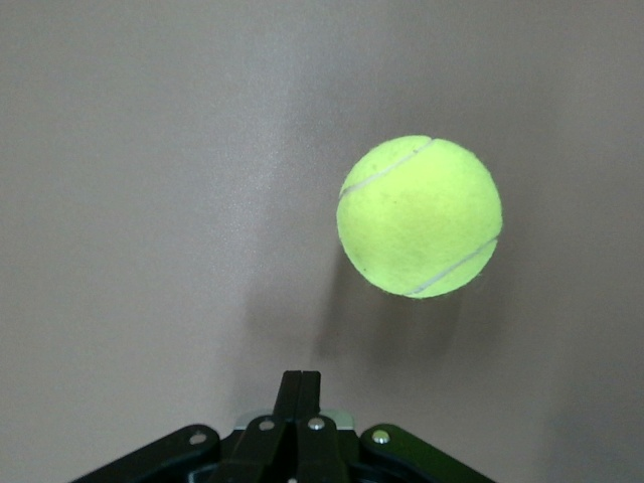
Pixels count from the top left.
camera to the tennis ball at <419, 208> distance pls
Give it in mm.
143 mm.
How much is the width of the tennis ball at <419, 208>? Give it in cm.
6.3 cm.
